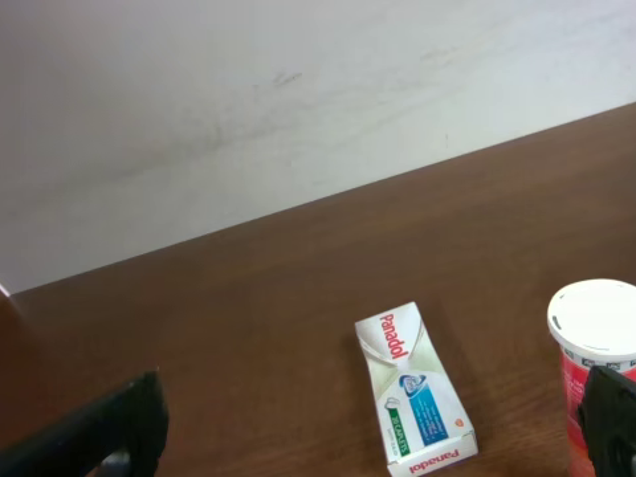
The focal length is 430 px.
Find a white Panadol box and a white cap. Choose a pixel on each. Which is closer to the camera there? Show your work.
White Panadol box: pixel (424, 423), depth ≈ 24.7 cm
White cap: pixel (604, 313), depth ≈ 14.3 cm
Comparison: 14.3 < 24.7
Answer: white cap
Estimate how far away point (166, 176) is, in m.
0.595
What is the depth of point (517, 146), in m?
0.592
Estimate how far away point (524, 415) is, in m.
0.264
